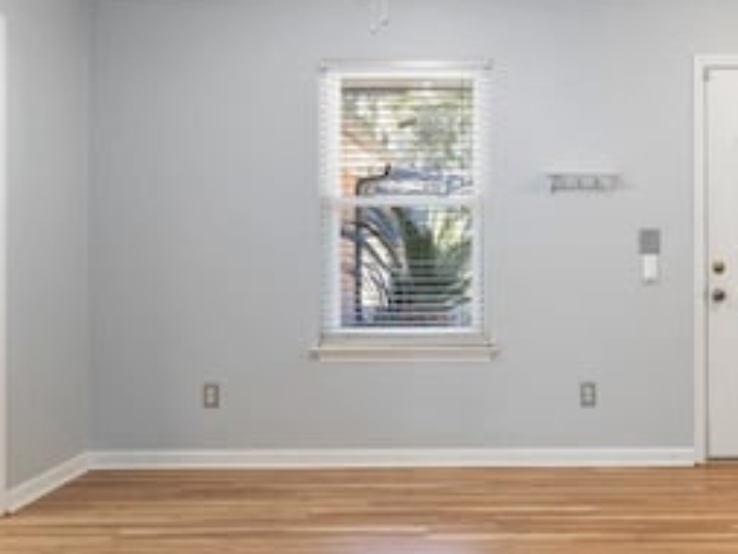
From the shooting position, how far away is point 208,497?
4.56 metres

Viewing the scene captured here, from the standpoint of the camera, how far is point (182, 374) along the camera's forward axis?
5156 millimetres

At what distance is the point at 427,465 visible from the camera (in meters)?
4.98

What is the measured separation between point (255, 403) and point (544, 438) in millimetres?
1553

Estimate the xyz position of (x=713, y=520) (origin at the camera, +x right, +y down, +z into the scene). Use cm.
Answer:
(148, 105, 383)

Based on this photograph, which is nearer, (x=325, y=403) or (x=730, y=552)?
(x=730, y=552)

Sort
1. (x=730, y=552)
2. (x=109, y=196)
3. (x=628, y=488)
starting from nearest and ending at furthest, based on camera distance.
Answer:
1. (x=730, y=552)
2. (x=628, y=488)
3. (x=109, y=196)

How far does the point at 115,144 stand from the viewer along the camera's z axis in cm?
518

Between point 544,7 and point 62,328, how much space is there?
2.97 meters

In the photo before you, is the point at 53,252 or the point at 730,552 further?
the point at 53,252

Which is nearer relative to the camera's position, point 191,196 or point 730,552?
point 730,552

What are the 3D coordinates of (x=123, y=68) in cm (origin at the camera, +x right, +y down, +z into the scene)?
(-127, -111, 519)

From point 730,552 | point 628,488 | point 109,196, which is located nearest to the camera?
point 730,552

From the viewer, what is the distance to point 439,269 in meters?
5.04

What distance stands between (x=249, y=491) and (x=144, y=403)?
898 mm

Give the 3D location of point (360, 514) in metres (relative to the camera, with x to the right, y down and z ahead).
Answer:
(-0.02, 1.04, 4.15)

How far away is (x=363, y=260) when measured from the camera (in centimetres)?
509

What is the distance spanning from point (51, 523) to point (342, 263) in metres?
1.86

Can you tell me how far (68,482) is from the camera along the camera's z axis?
196 inches

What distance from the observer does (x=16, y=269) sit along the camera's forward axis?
450 cm

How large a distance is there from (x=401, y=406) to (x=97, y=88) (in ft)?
7.68

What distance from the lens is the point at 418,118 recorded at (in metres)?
5.02

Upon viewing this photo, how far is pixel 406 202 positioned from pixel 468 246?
1.32 feet
